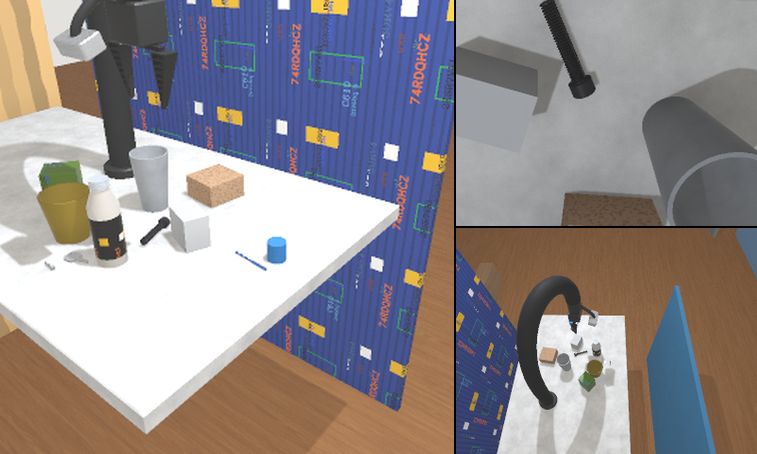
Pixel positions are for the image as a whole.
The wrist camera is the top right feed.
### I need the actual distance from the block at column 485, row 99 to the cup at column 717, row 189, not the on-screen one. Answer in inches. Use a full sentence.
The block at column 485, row 99 and the cup at column 717, row 189 sit about 6.9 inches from each other.

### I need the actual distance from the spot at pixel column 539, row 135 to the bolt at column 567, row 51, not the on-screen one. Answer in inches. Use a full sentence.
The spot at pixel column 539, row 135 and the bolt at column 567, row 51 sit about 3.1 inches from each other.

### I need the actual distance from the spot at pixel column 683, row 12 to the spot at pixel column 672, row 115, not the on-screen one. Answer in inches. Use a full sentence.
The spot at pixel column 683, row 12 and the spot at pixel column 672, row 115 sit about 3.0 inches from each other.

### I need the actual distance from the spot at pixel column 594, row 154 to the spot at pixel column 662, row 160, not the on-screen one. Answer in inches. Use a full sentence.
The spot at pixel column 594, row 154 and the spot at pixel column 662, row 160 sit about 3.6 inches from each other.

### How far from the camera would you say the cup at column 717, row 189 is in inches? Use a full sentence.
Along the camera's viewing axis, the cup at column 717, row 189 is 12.5 inches out.

